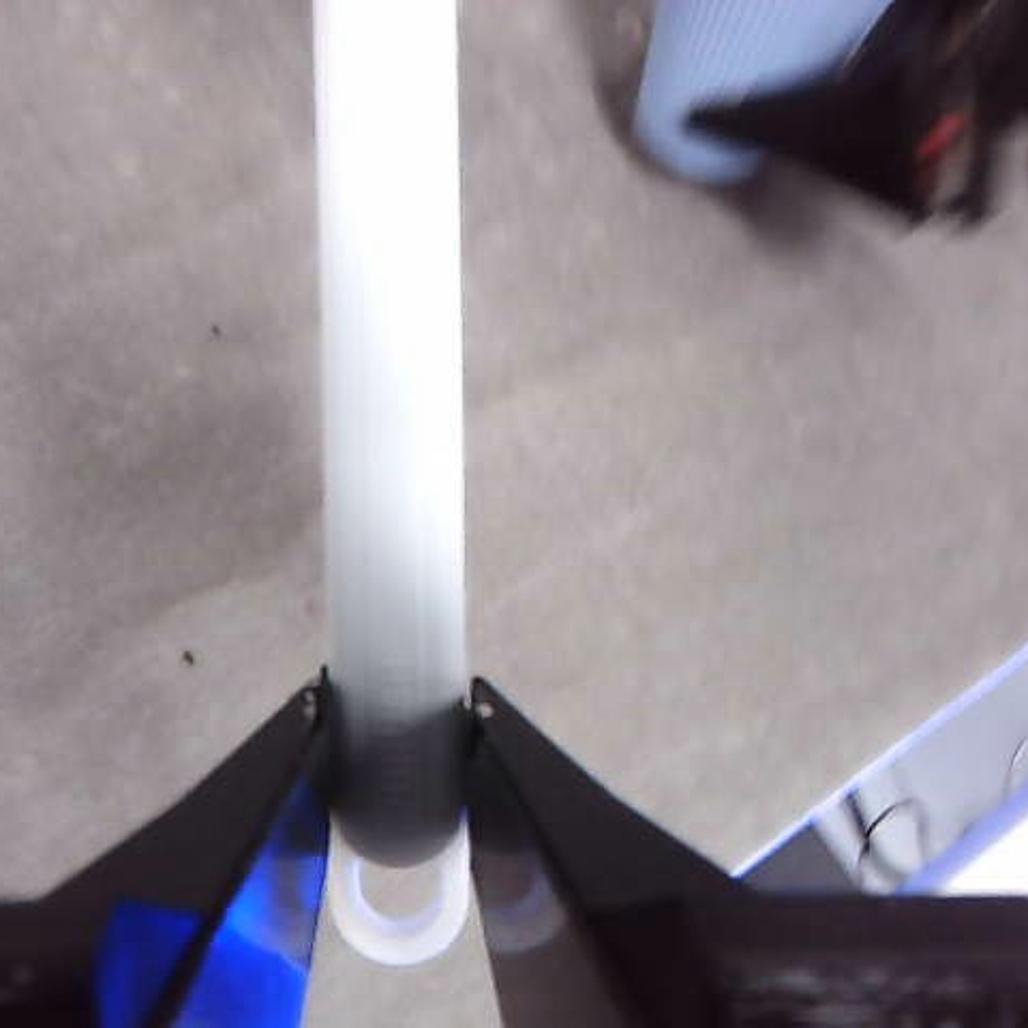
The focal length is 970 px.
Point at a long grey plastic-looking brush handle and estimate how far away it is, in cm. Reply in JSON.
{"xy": [386, 386], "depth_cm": 11.3}
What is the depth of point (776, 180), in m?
0.399
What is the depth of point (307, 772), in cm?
10.8
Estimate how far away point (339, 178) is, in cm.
11.3
